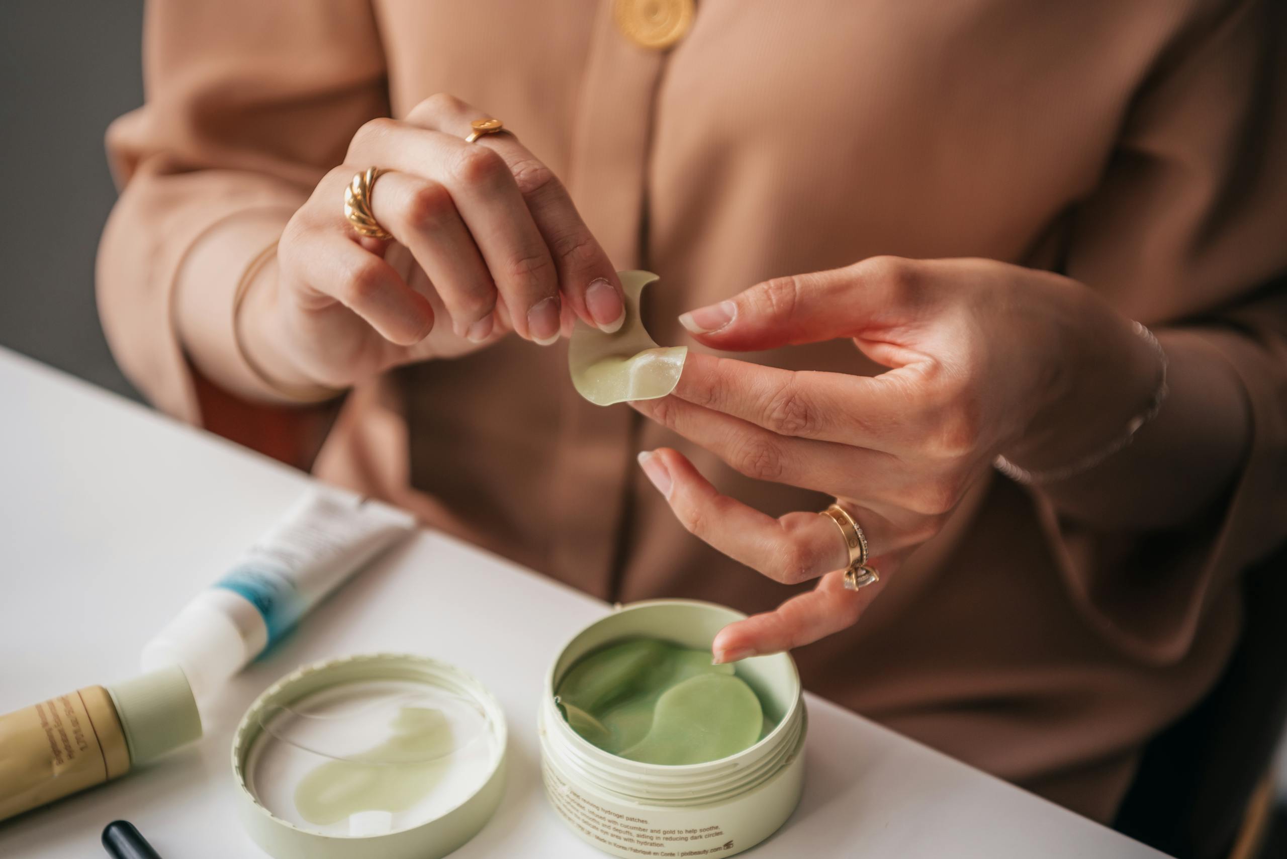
Q1. What would the tube cap at (206, 641) measure tip to tip, in mm?
A1. Maybe 34 millimeters.

